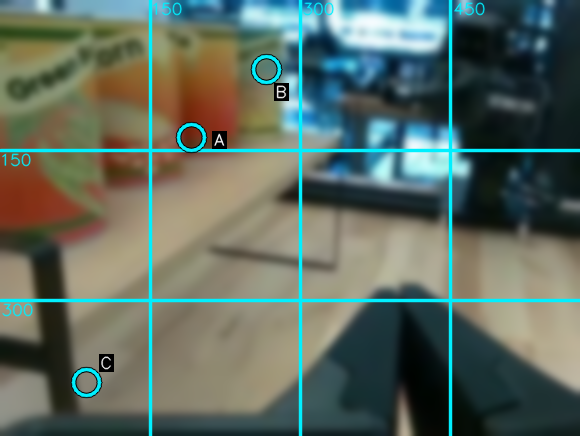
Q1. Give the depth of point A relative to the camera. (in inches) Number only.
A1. 16.3

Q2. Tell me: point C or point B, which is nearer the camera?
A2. point C

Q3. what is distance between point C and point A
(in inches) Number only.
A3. 7.6

